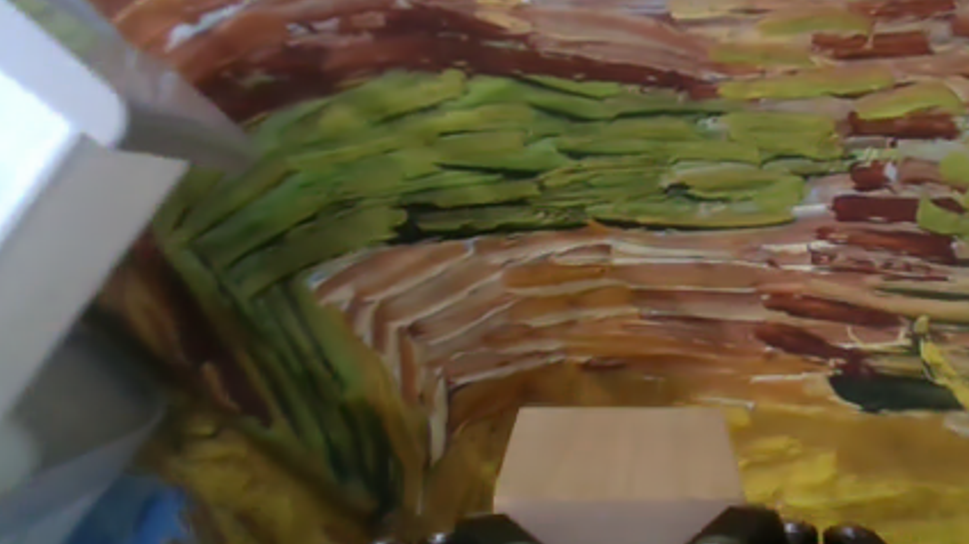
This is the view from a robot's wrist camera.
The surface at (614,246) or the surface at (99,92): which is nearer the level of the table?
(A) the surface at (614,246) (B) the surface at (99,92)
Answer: A
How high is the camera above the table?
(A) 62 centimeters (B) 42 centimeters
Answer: B
